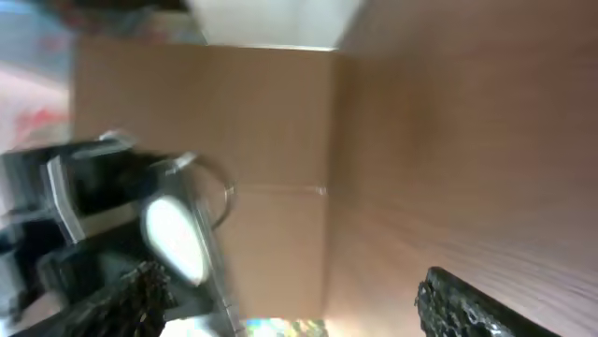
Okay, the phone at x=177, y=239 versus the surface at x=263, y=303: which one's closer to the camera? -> the phone at x=177, y=239
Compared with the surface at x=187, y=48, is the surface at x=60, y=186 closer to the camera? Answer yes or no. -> yes
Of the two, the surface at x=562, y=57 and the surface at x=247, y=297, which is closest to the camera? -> the surface at x=562, y=57
